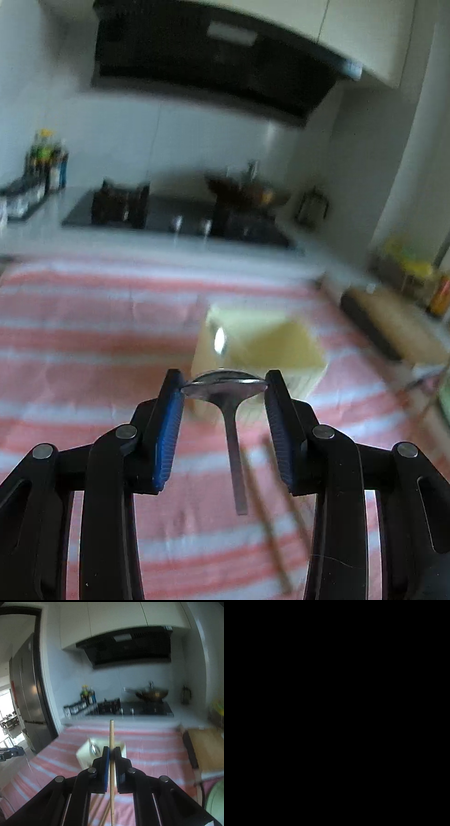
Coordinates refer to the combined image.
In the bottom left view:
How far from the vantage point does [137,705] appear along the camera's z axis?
3.350ft

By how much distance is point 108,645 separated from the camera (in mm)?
918

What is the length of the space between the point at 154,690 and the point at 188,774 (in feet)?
2.169

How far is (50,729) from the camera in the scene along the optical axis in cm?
98.4

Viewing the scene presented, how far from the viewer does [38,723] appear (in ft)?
3.492

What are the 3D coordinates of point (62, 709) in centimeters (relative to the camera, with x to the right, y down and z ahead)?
(-49.9, -5.0, 98.9)

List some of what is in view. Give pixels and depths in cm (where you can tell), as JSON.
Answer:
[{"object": "wooden cutting board", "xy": [211, 748]}, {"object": "spoon bowl", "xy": [94, 748], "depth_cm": 42.1}, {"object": "cream holder", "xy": [85, 757]}, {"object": "single wooden chopstick", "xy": [112, 736]}]

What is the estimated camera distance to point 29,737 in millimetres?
1402

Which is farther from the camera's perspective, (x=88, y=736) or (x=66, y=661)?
(x=66, y=661)

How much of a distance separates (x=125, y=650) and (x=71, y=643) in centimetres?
55.6

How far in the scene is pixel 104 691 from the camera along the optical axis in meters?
1.337

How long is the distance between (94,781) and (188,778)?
0.409 meters

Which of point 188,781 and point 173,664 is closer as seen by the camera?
point 188,781

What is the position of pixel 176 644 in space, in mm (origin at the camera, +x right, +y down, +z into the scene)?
(715, -800, 828)

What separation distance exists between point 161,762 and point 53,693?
991 mm

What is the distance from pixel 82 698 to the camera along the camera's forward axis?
1263 mm

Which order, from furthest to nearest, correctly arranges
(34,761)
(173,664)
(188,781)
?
(173,664)
(34,761)
(188,781)

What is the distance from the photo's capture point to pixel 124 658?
100.0 centimetres
